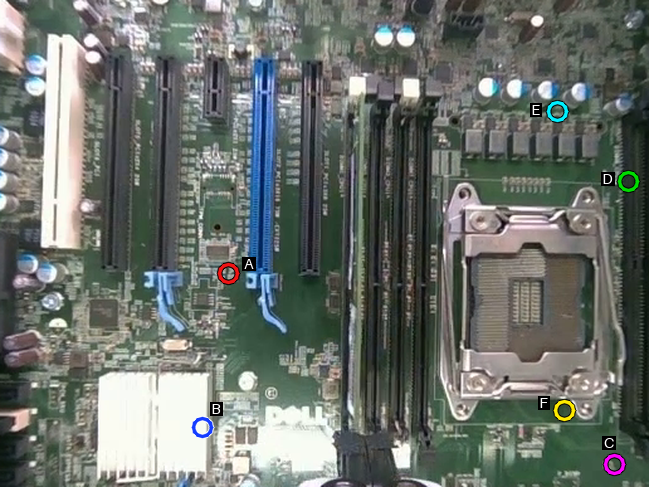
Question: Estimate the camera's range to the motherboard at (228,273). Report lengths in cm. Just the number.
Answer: 21.4

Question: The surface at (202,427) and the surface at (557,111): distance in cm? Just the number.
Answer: 20.7

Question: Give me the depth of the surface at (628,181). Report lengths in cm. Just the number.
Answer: 21.8

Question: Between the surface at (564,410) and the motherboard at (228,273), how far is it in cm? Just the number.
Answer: 15.9

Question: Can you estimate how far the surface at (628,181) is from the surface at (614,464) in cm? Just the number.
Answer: 12.7

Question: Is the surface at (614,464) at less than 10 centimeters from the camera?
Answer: No

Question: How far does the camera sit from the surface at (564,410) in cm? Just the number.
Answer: 21.2

